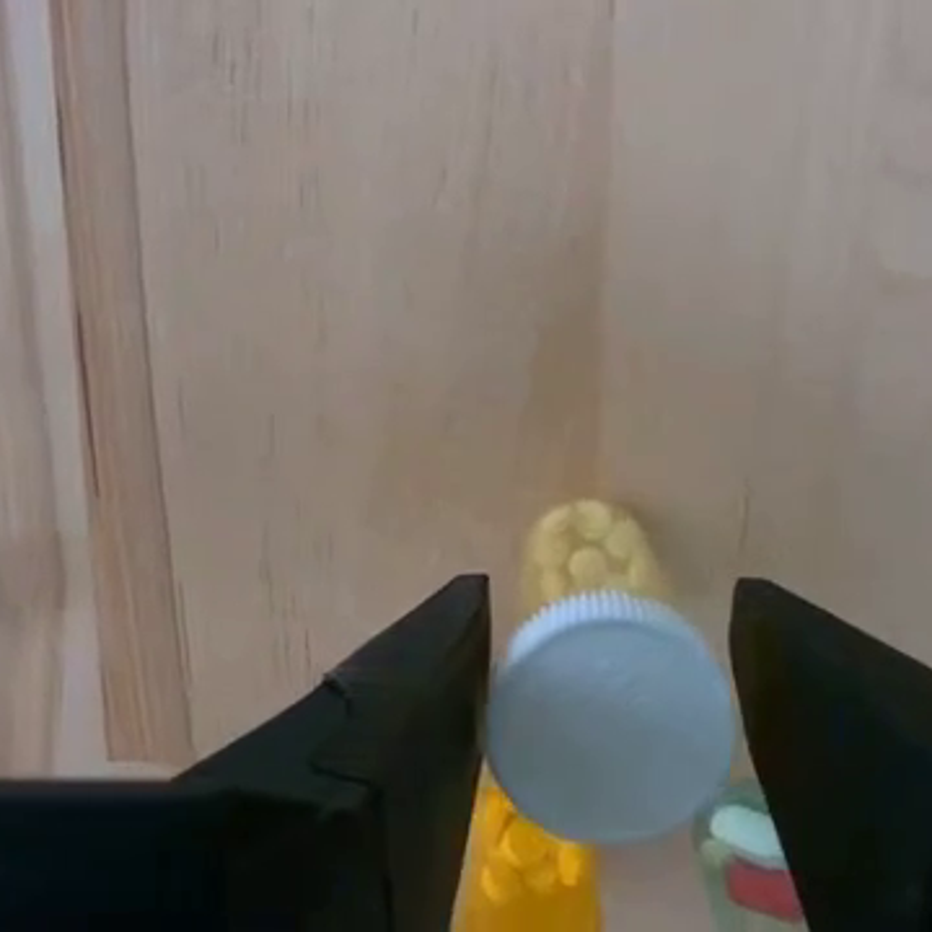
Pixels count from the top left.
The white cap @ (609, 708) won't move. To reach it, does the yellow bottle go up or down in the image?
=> up
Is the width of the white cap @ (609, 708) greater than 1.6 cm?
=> Yes.
